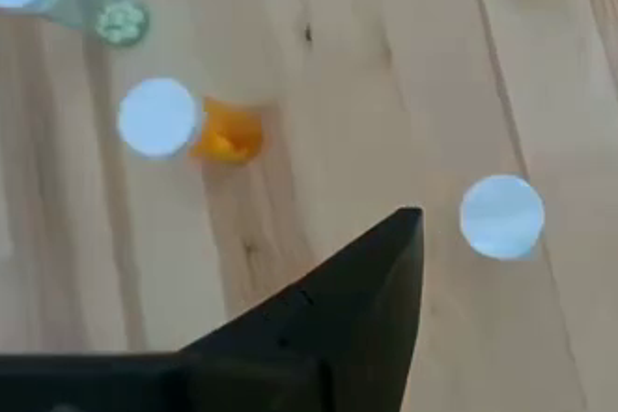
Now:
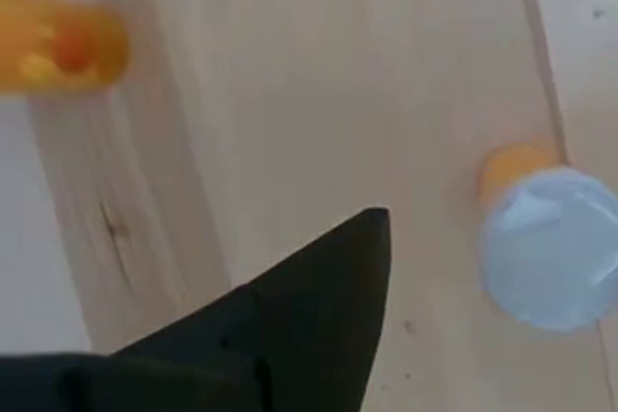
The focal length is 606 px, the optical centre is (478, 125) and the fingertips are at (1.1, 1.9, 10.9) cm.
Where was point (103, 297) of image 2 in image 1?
[239, 293]
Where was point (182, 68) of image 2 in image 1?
[293, 148]
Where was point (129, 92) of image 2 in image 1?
[263, 163]
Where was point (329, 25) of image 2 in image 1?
[382, 120]
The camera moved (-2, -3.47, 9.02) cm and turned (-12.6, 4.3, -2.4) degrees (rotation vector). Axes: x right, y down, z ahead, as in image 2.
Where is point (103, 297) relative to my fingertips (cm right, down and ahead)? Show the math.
In image 1: (239, 293)
Lens distortion: small
Without the rotation = (239, 293) rotated by (12.6, -4.3, 2.4) degrees = (190, 148)
Disparity in y = 148 - 297 = -149 px
Pixels from centre = 148 - 125 = 23 px
Depth = (focal length * move down - pixels from centre * move ahead) / disparity = (606 * (-3.47) - 23 * 9.02) / (-149) = (-2102.82 - 207.46) / (-149) = -2310.28 / (-149) = 15.5 cm
Right of the camera = (x - centre x) * depth / focal length = (103 - 478) * 15.5 / 606 = -9.6 cm
Down from the camera = (y - centre y) * depth / focal length = (297 - 125) * 15.5 / 606 = 4.4 cm
From the fingertips = (right, down, depth) - fingertips = (-9.6, 4.4, 15.5) - (1.1, 1.9, 10.9) = (-10.7, 2.5, 4.6) cm
Would the fingertips close on that exact spot? no
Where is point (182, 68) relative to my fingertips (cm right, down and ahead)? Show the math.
In image 1: (293, 148)
Lens distortion: small
Without the rotation = (293, 148) rotated by (12.6, -4.3, 2.4) degrees = (240, 3)
Disparity in y = 3 - 68 = -65 px
Pixels from centre = 3 - 125 = -122 px
Depth = (focal length * move down - pixels from centre * move ahead) / disparity = (606 * (-3.47) - (-122) * 9.02) / (-65) = (-2102.82 - (-1100.44)) / (-65) = -1002.38 / (-65) = 15.4 cm
Right of the camera = (x - centre x) * depth / focal length = (182 - 478) * 15.4 / 606 = -7.5 cm
Down from the camera = (y - centre y) * depth / focal length = (68 - 125) * 15.4 / 606 = -1.4 cm
From the fingertips = (right, down, depth) - fingertips = (-7.5, -1.4, 15.4) - (1.1, 1.9, 10.9) = (-8.6, -3.3, 4.5) cm
Would the fingertips close on that exact spot? no
